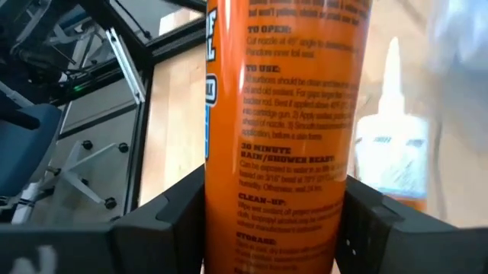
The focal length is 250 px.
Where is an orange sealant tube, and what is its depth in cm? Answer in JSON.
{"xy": [285, 44], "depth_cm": 5.9}
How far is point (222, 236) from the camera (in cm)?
7.2
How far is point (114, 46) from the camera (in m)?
0.49
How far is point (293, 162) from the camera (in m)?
0.06
